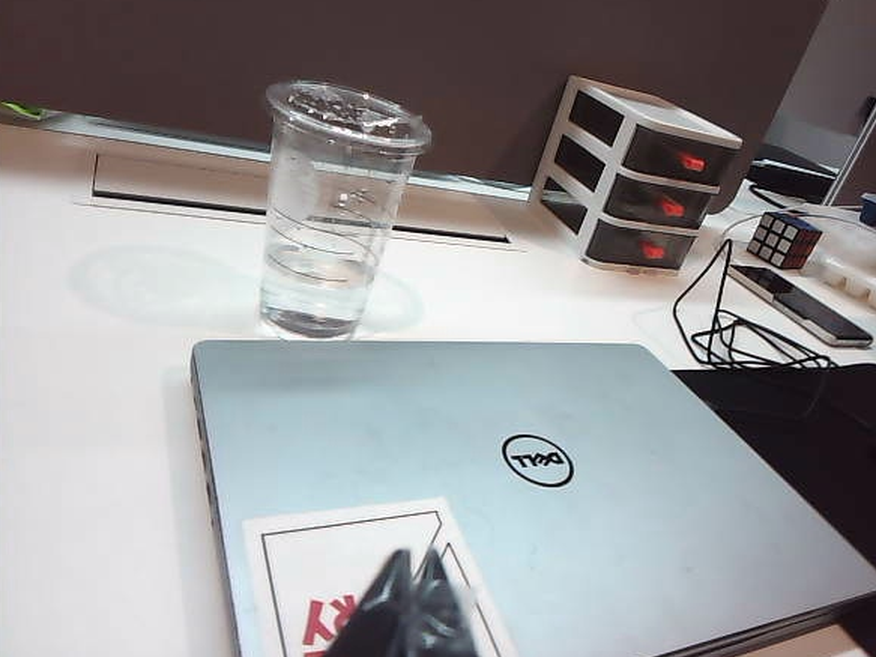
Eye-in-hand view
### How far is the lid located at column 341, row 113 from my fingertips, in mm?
322 mm.

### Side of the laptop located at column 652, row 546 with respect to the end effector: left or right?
Right.

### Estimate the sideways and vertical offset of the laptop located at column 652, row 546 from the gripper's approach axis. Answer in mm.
Right: 89 mm and down: 182 mm.

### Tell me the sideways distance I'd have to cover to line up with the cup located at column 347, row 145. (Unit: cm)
Left: 6.5 cm.

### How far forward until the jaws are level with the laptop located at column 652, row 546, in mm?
168 mm.

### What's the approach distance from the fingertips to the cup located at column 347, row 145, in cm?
29.3 cm.

